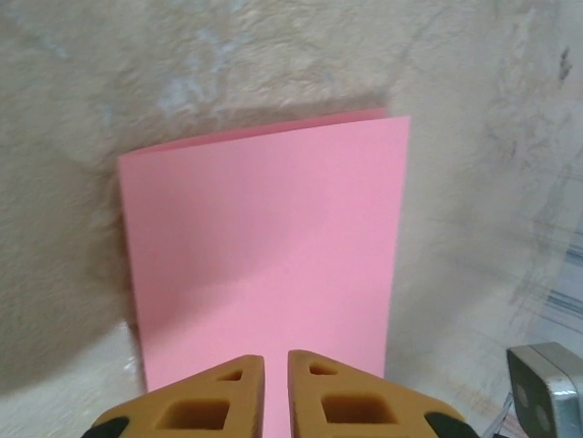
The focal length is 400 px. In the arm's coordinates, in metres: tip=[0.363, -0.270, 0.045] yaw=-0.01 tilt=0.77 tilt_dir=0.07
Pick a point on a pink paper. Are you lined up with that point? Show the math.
Pink paper: pixel (260, 233)
Going straight down, the gripper lands at: (208, 319)
Offset right in the image ≈ 0.019 m
Offset up in the image ≈ 0.020 m
Image right, in the arm's axes = (cos(yaw), sin(yaw)) = (cos(-0.01), sin(-0.01)) = (1.000, -0.010)
Image up, in the arm's axes = (-sin(yaw), cos(yaw)) = (0.010, 1.000)
Move = offset right × image right + offset up × image up = 0.019 × (1.000, -0.010) + 0.020 × (0.010, 1.000) = (0.019, 0.020) m
Target = tip + move = (0.363, -0.270) + (0.019, 0.020) = (0.382, -0.250) m
Distance to move = √(0.019² + 0.020²) = 0.028 m
Lined up (within 0.02 m)? 0.028 ≥ 0.02, so no
